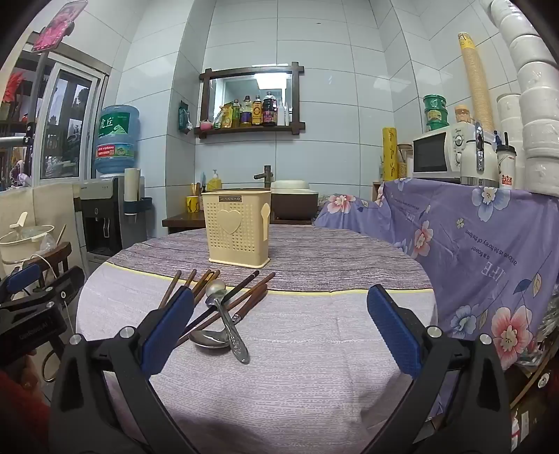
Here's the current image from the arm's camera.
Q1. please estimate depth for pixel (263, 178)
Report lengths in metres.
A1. 1.444 metres

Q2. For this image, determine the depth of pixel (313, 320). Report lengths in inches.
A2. 10.1 inches

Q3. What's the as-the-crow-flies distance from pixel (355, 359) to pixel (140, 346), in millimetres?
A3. 200 millimetres

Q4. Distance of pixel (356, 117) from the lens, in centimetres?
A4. 133.9 centimetres

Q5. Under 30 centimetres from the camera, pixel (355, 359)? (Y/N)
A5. Y

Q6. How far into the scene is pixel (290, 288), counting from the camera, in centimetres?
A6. 35.1 centimetres

